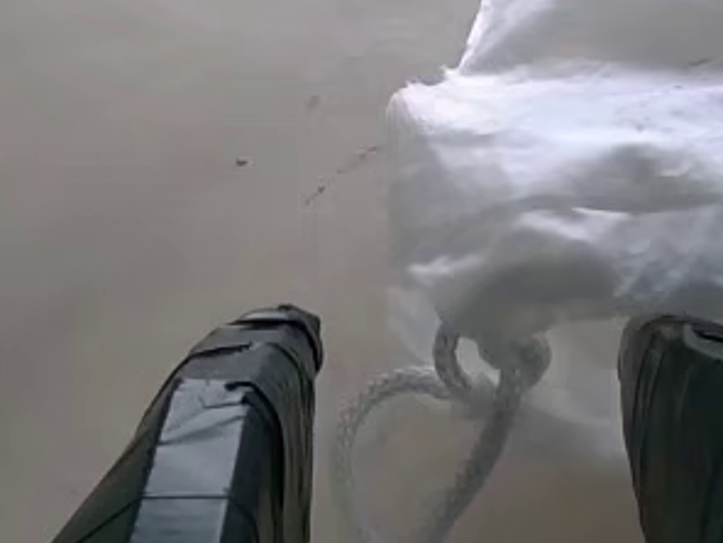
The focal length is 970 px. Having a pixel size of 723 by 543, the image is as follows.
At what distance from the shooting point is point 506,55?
5.73 inches

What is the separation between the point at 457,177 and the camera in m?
0.113

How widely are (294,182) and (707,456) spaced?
119mm

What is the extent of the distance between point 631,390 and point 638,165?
0.078 ft

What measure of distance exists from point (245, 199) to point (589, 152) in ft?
0.296

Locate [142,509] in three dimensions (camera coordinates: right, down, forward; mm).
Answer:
(-15, 16, 65)

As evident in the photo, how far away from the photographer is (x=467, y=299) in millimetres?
104

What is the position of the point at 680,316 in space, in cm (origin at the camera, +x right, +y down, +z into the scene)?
(3.0, 0.4, 9.2)

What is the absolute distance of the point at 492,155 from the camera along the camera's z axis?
113mm

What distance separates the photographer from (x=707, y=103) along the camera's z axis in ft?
0.360

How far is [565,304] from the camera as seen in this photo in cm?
9.9

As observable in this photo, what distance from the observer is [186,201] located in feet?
0.605

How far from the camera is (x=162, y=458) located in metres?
0.068

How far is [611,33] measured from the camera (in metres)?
0.136

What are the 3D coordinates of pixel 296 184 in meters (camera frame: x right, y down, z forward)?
(-0.013, -0.017, 0.184)

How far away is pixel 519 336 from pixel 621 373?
11 mm
